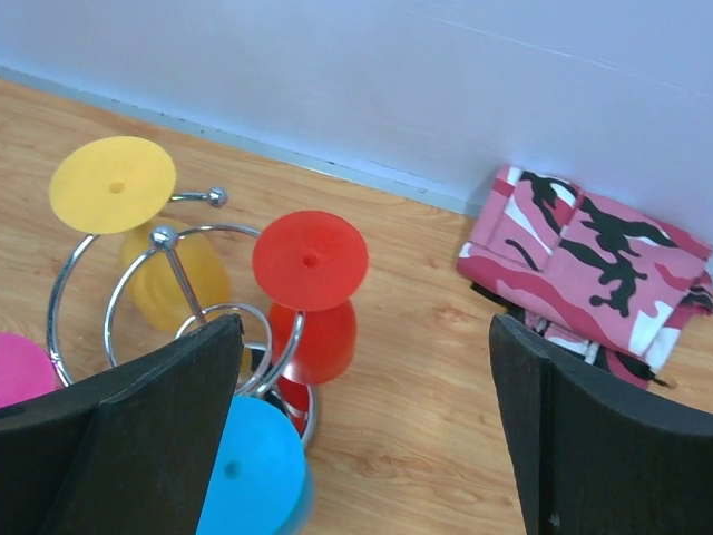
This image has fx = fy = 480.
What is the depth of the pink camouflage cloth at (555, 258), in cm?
53.6
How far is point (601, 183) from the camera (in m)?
0.588
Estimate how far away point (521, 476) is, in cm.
11.7
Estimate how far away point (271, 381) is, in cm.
27.1
